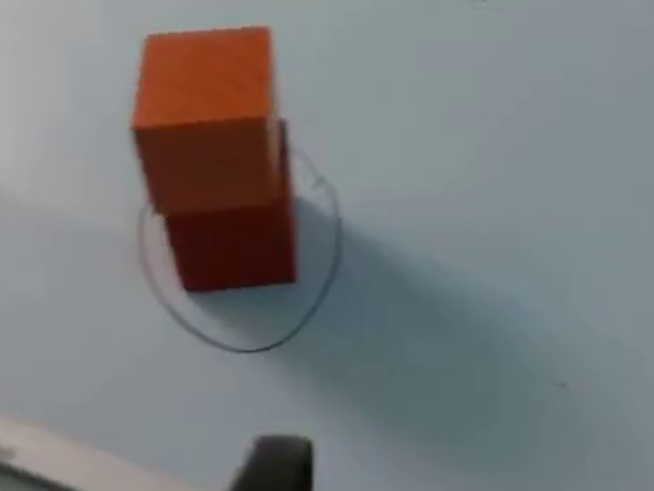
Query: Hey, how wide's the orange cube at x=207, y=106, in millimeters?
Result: 50 millimeters
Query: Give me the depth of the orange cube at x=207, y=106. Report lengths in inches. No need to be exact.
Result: 16 inches
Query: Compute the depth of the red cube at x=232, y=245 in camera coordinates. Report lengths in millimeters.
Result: 447 millimeters
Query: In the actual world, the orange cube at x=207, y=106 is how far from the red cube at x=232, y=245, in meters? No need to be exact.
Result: 0.07 meters
